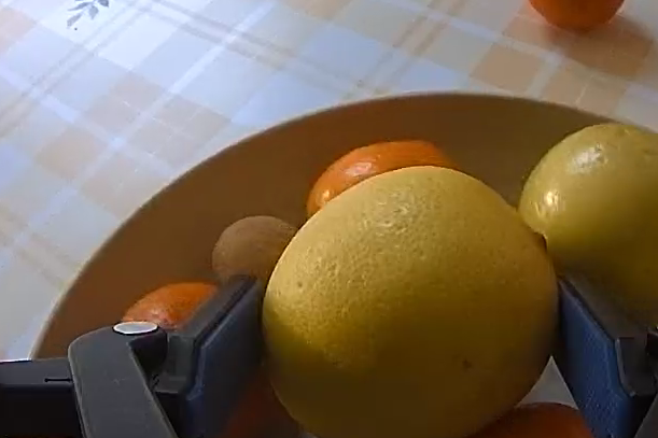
What gripper opening do I need for the yellow fruit located at (411, 304) (inches)? Round it. Answer in JSON.
=> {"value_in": 2}
What's the z-distance of the yellow fruit located at (411, 304) from the camera (inches)? Round it. Answer in JSON.
=> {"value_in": 5}
